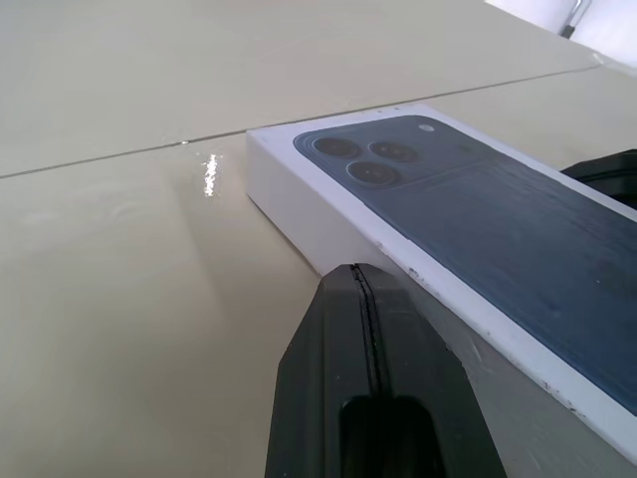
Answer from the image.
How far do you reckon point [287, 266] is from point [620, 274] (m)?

About 0.103 m.

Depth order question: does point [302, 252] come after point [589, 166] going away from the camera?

Nope.

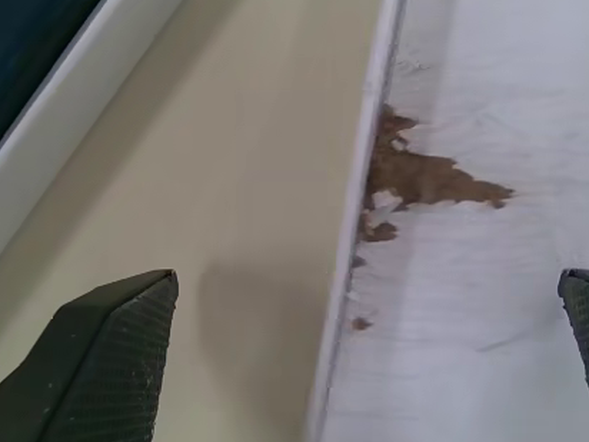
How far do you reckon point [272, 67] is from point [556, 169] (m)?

About 0.063 m.

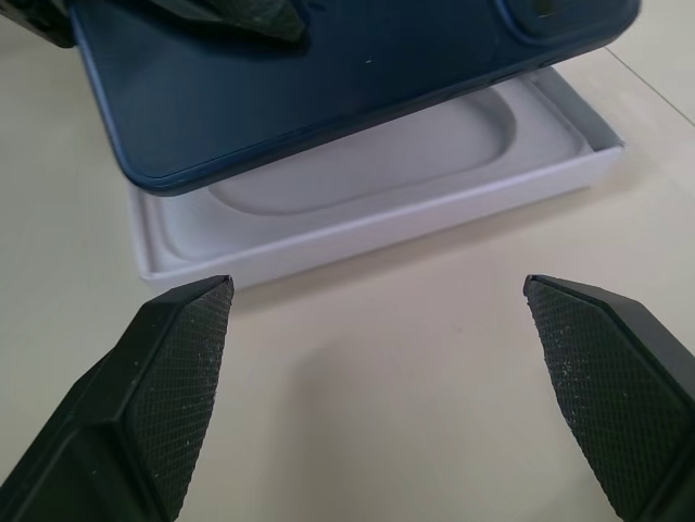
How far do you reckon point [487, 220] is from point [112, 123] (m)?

About 0.140 m.

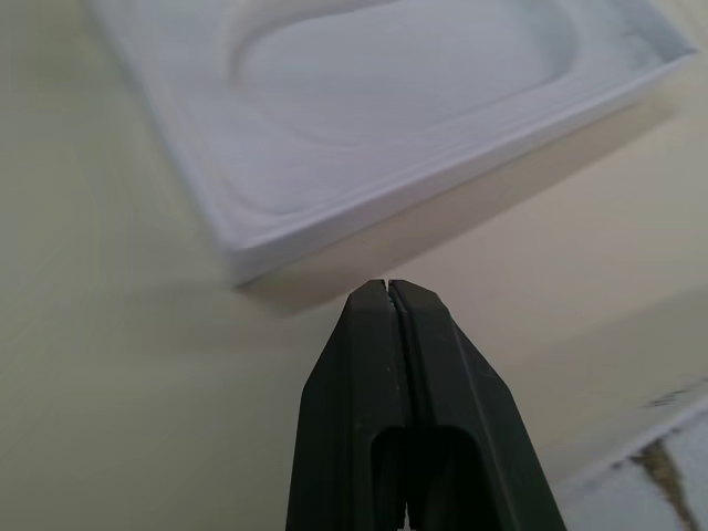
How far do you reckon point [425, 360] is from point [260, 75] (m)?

About 0.088 m.

